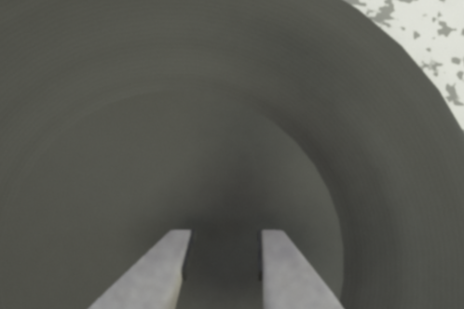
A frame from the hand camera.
In this camera frame, is the plate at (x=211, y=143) above or below where the gripper is pointing, i.e. should it move up or down? up
distance camera the point at (x=3, y=201)
Answer in inches. Digits only. 4.7
To get the tool pointing straight at the point at (x=3, y=201), which way do I go and by how much? Answer in inches. left: 3.5, up: 0.2
